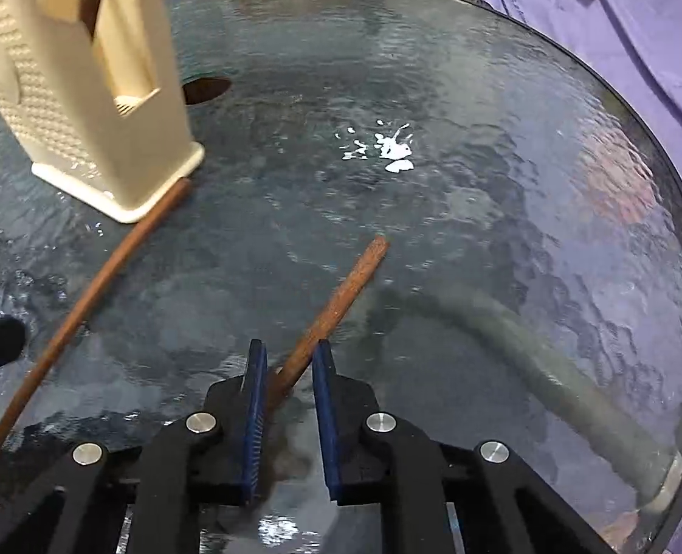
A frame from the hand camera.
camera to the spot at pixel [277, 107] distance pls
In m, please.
approx. 0.218m
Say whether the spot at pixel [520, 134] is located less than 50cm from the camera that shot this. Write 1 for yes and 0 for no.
1
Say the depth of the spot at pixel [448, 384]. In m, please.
approx. 0.130m
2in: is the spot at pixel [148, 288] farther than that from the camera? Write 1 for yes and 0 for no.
1
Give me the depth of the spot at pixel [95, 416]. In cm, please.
approx. 11.4cm
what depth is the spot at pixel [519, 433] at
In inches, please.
approx. 4.7in
